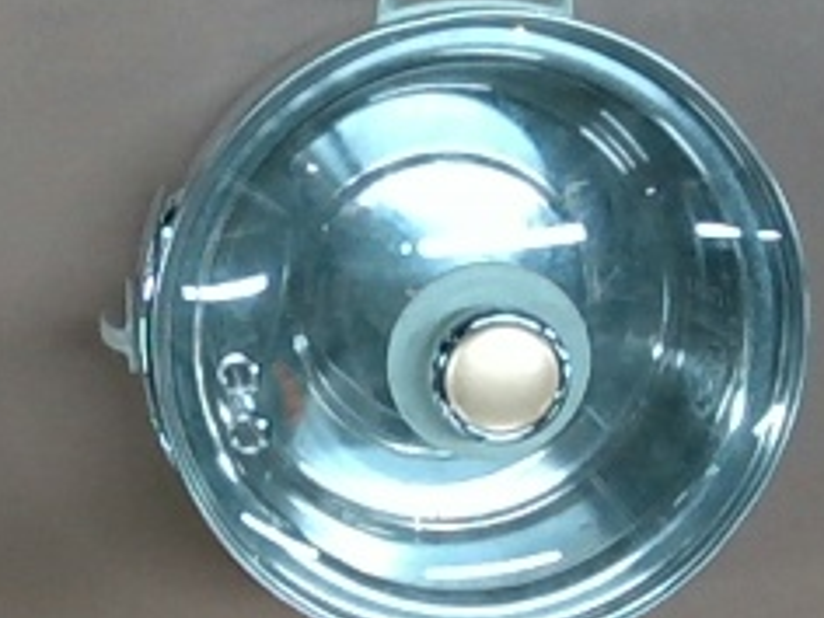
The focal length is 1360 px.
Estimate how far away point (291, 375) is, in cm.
57.2
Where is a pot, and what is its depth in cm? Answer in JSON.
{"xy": [462, 333], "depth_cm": 44.9}
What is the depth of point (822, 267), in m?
0.622
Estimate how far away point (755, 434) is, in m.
0.514
